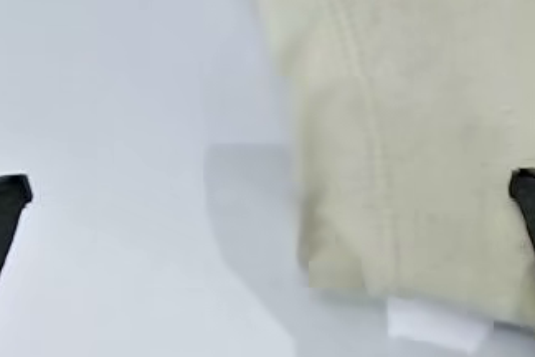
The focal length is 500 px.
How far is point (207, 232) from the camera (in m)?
0.15
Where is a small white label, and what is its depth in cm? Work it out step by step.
Location: (436, 328)
Opposite edges: (387, 315), (486, 336)
Size in pixels = sqrt((486 - 387)^2 + (336 - 315)^2) = 101 px
True size: about 2.3 cm
Depth = focal length * true size / size in pixels = 500 * 2.3 / 101 = 11.4 cm
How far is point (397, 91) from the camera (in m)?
0.11
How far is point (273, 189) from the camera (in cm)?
14.0
